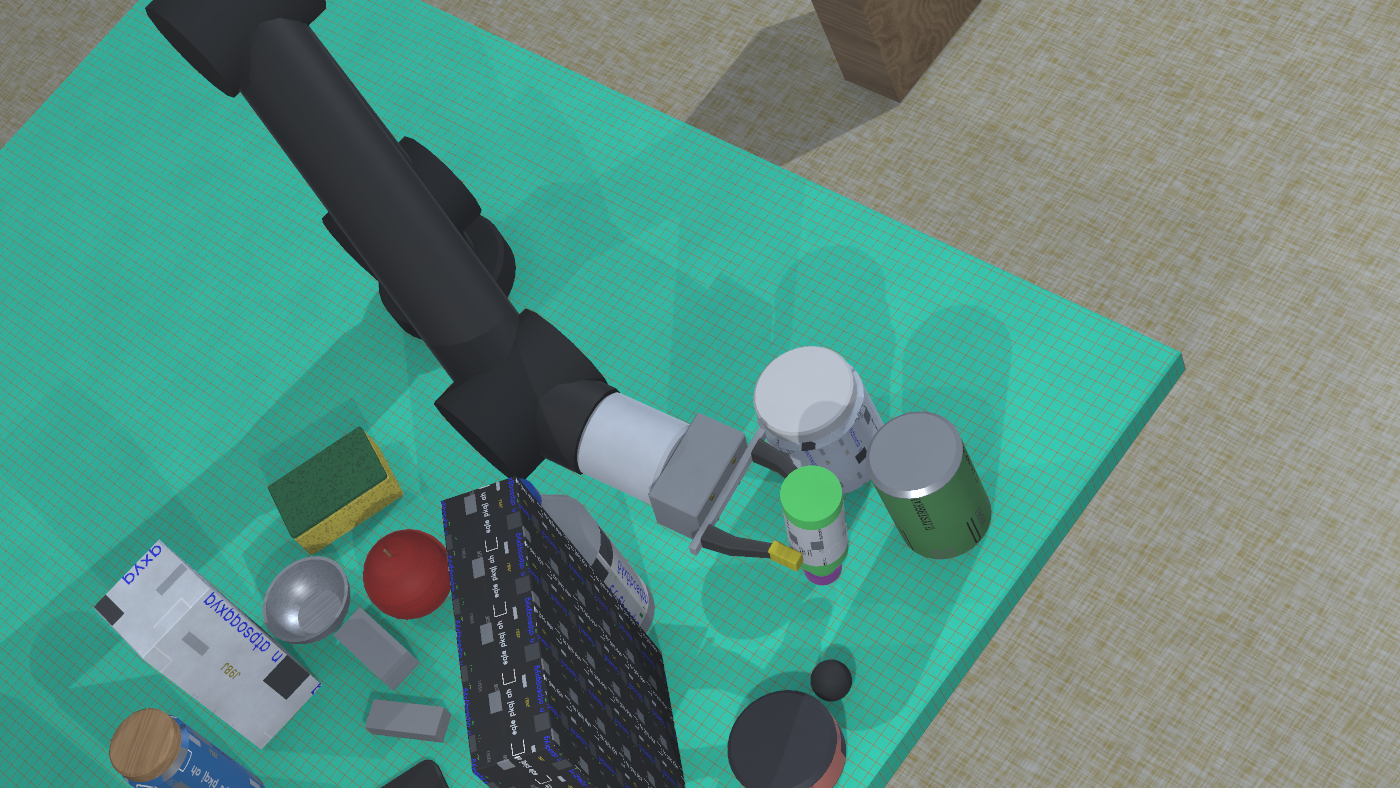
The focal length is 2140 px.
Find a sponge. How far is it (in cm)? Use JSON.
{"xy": [335, 491], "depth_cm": 184.2}
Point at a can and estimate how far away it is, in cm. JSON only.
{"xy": [786, 743], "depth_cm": 158.6}
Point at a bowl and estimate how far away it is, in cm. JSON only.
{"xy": [307, 600], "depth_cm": 183.6}
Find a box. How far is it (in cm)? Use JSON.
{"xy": [550, 656], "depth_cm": 139.9}
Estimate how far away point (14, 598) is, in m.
1.949
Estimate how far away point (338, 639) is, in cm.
177.9
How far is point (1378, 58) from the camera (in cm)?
279.8
